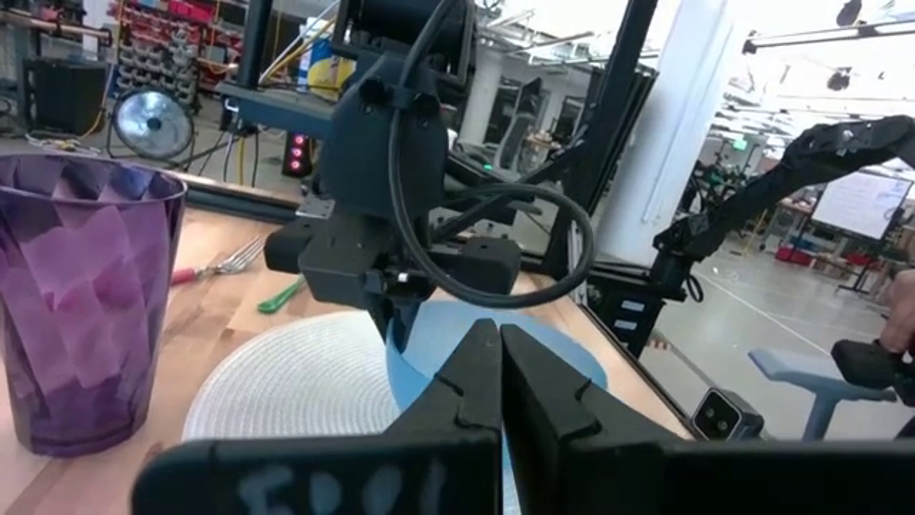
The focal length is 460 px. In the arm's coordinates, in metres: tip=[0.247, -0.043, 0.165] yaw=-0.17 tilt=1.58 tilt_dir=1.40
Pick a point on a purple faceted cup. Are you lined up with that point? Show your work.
Purple faceted cup: pixel (79, 299)
Where the gripper would land if lowered straight down: below the image
Error right in the image ≈ -0.167 m
Error up in the image ≈ 0.089 m
Image right, in the arm's axes = (cos(yaw), sin(yaw)) = (cos(-0.17), sin(-0.17)) = (0.986, -0.169)
Image up, in the arm's axes = (-sin(yaw), cos(yaw)) = (0.169, 0.986)
Move = error right × image right + error up × image up = -0.167 × (0.986, -0.169) + 0.089 × (0.169, 0.986) = (-0.150, 0.116) m
Goal = tip + move = (0.247, -0.043) + (-0.150, 0.116) = (0.097, 0.073) m
Distance to move = √((-0.150)² + 0.116²) = 0.190 m
Lined up (within 0.02 m)? 0.190 ≥ 0.02, so no
